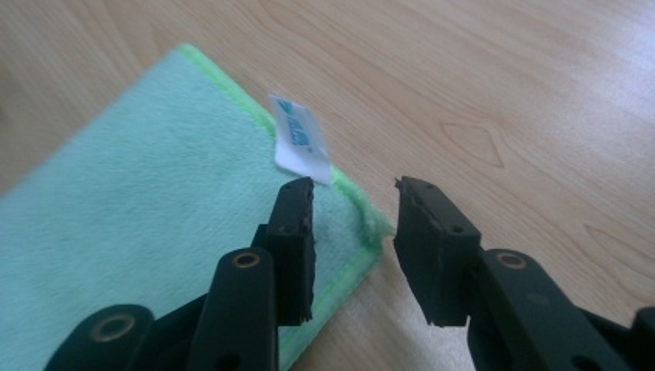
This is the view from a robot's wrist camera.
- How far away from the viewer does the spot at pixel column 152, row 65 sit in centimeters? Digits only.
= 16.8
- How far away from the viewer does the spot at pixel column 54, row 277 sit in centimeters? Digits only.
= 10.2
- How far away from the viewer does the spot at pixel column 631, row 187 sit in centimeters? Digits only.
= 13.6
- How far away from the viewer does the spot at pixel column 331, row 203 sit in centimeters? Digits only.
= 11.8
- How far away from the viewer does the spot at pixel column 539, row 95 sit in centimeters? Digits only.
= 15.6
- How far away from the viewer does the spot at pixel column 450, row 340 sit in centimeters? Digits only.
= 11.5
- How far is the spot at pixel column 349, row 249 from where the picture was taken in centimeters? Digits only.
= 10.7
